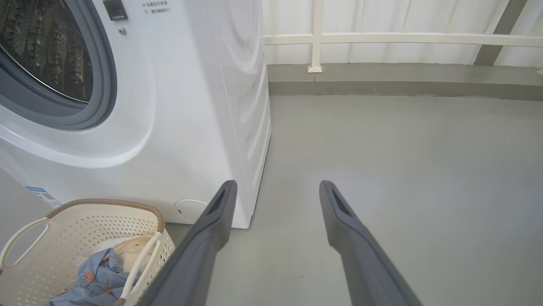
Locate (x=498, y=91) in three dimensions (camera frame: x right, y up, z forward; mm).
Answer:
(992, 264, 863)

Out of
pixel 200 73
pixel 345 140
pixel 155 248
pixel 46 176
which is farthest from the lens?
pixel 345 140

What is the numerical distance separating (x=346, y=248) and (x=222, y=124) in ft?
0.844

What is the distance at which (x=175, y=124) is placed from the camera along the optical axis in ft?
0.985

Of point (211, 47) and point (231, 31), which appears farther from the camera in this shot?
point (231, 31)

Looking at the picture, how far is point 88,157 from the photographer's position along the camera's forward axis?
406 millimetres

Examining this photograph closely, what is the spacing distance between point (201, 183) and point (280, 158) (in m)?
0.347

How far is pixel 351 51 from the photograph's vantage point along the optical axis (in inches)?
42.91

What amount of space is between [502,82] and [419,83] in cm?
34.2

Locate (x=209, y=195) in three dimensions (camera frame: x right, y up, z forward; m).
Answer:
(-0.115, -0.083, 0.407)

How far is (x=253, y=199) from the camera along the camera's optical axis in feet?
1.667

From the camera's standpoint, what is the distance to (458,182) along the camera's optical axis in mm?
556

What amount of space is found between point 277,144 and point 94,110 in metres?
0.523

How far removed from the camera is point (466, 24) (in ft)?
2.853

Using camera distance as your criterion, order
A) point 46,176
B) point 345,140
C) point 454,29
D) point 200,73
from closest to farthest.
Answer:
1. point 200,73
2. point 46,176
3. point 345,140
4. point 454,29

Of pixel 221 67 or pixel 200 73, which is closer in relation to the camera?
pixel 200 73

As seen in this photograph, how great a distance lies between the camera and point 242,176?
0.410m

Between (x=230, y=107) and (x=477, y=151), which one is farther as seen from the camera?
(x=477, y=151)

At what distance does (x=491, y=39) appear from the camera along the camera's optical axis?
0.861 meters

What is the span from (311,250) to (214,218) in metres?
0.437

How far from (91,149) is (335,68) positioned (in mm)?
1062

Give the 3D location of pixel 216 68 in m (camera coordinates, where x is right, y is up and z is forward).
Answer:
(-0.069, 0.108, 0.272)

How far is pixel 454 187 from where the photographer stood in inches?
21.52
